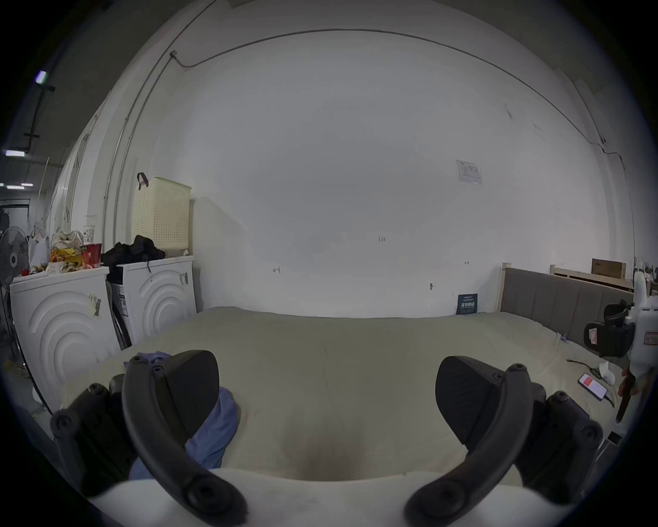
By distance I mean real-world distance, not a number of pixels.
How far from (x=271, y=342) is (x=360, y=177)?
1.020m

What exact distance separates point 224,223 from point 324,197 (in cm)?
69.4

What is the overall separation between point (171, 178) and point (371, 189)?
163.2 centimetres

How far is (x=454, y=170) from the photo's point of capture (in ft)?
3.398

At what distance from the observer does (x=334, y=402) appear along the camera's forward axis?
1.408 ft

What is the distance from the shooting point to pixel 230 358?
591mm

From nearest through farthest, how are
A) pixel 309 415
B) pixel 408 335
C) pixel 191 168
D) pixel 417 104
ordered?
1. pixel 309 415
2. pixel 408 335
3. pixel 417 104
4. pixel 191 168

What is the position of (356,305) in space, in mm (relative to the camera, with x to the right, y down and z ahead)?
(166, 251, 1157)

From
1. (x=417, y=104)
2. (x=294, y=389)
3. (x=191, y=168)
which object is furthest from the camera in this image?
(x=191, y=168)

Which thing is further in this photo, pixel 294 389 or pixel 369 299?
pixel 369 299

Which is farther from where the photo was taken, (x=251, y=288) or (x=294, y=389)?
(x=251, y=288)

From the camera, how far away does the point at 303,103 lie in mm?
1073

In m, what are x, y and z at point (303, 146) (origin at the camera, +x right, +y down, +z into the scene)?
(-0.168, -0.761, 1.103)

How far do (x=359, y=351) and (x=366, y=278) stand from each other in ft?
1.684

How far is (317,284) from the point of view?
1168mm

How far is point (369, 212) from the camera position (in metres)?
1.109

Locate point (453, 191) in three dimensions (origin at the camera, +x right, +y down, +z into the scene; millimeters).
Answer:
(815, -481, 1051)

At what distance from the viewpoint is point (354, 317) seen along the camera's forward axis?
1163 millimetres

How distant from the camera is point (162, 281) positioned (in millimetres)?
819

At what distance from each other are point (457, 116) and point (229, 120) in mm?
1769

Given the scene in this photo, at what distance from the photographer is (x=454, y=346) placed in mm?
675

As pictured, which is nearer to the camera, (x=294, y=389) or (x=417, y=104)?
(x=294, y=389)

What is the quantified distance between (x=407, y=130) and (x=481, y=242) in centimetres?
90.7
